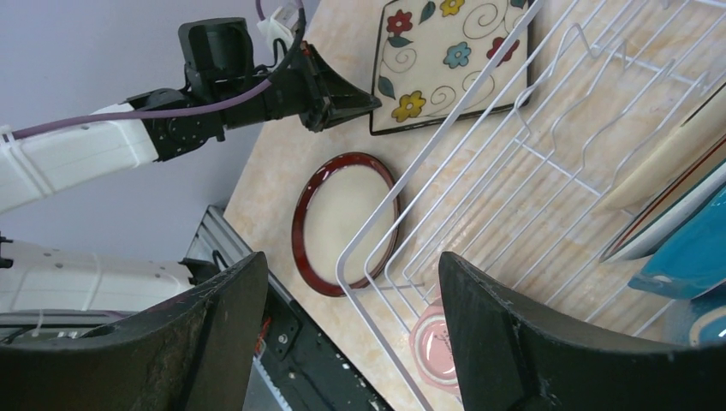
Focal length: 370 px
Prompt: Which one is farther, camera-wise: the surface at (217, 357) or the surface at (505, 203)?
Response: The surface at (505, 203)

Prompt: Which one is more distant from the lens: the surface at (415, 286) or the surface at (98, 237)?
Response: The surface at (98, 237)

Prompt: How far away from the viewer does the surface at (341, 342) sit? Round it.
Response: 50 cm

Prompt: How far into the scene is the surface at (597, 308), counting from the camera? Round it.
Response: 32 cm

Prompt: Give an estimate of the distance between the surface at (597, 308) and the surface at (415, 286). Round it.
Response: 19 cm

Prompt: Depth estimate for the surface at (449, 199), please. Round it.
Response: 44 cm

